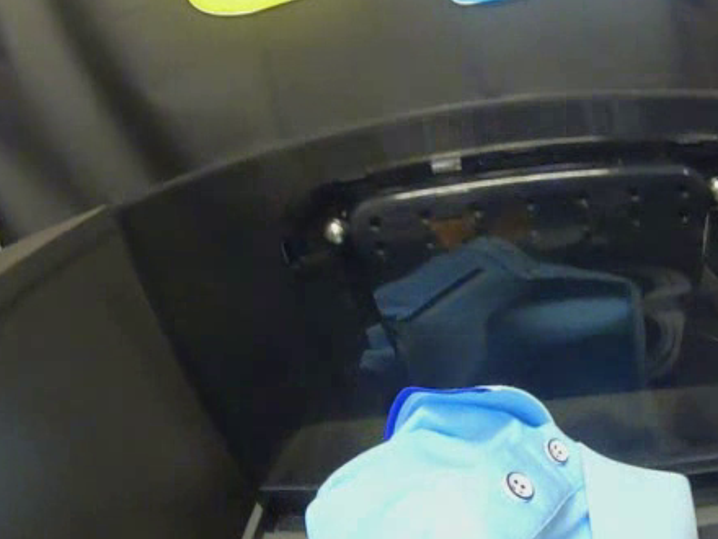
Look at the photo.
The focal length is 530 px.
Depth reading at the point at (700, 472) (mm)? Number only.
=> 211
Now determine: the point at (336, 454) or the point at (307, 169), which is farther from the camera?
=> point at (336, 454)
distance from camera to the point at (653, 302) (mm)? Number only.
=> 195
